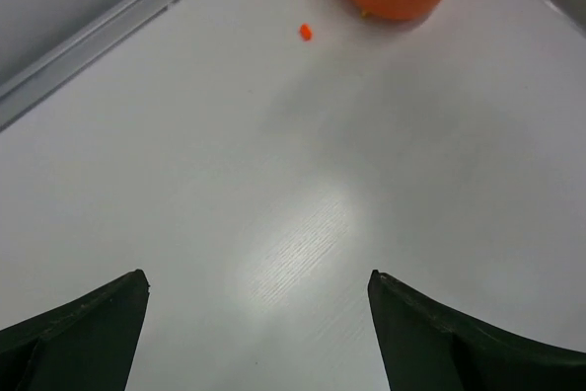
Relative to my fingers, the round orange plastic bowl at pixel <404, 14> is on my right.
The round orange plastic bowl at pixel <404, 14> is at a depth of 45.9 centimetres.
